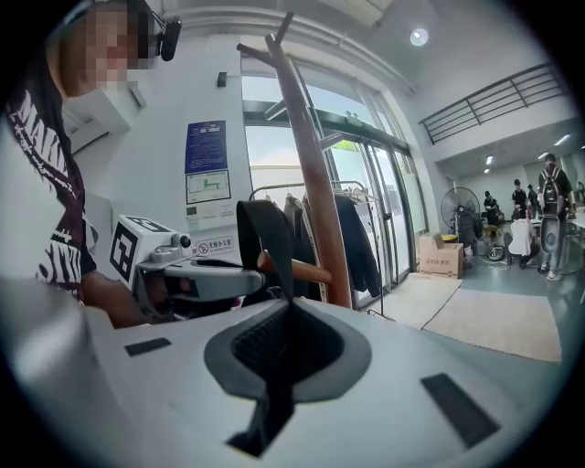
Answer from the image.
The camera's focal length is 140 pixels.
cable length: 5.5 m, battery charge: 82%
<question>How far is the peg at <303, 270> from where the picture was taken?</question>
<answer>0.14m</answer>
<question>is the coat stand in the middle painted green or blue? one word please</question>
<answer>brown</answer>
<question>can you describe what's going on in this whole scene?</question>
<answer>it's a fisheye view of a bright indoor space with tall windows, a wooden coat stand and a rack of dark clothes. someone in a black top with white lettering is on the left, next to a device with a black and white marker on it. a few more people are in the background on the right, near a big fan.</answer>
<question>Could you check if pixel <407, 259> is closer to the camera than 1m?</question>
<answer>no</answer>
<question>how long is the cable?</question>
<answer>the cable is 5.5 m long.</answer>
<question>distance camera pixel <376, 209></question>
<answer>1.76m</answer>
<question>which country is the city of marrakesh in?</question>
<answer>marrakesh is in morocco.</answer>
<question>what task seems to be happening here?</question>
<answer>hanging or removing a black strap</answer>
